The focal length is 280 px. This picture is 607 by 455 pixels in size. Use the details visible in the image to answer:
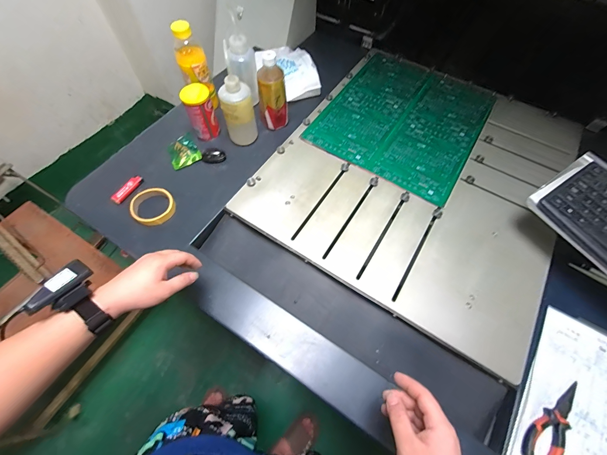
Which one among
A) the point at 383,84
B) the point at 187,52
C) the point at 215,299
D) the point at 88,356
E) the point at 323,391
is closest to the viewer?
the point at 323,391

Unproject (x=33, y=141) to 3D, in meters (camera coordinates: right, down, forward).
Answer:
(-1.422, -0.452, 1.467)

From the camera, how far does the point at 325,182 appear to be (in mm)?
664

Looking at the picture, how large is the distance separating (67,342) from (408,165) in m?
0.711

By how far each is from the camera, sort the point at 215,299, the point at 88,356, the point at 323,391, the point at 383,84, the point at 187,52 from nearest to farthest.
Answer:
1. the point at 323,391
2. the point at 215,299
3. the point at 187,52
4. the point at 383,84
5. the point at 88,356

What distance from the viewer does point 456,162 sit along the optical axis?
0.695 metres

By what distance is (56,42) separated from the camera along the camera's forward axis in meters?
1.304

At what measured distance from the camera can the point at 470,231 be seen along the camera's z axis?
60.8 cm

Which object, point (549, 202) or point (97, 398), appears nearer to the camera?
point (549, 202)

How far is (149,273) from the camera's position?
1.310 ft

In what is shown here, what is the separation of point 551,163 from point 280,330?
29.22 inches

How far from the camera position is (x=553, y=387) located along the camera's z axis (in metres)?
0.476

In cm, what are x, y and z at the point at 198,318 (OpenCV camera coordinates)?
(-50.5, 43.8, 133.2)

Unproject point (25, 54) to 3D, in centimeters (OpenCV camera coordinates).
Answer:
(-123.9, -77.0, 124.1)

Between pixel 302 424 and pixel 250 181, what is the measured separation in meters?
1.029

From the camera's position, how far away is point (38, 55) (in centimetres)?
127.6

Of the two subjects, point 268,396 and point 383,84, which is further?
point 268,396

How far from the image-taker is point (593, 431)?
0.452 m

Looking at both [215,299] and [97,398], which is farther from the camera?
[97,398]

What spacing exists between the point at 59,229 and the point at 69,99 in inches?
34.99

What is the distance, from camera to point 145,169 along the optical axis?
69.2cm

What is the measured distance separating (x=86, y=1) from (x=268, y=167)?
55.74 inches

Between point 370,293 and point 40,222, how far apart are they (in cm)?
117.8
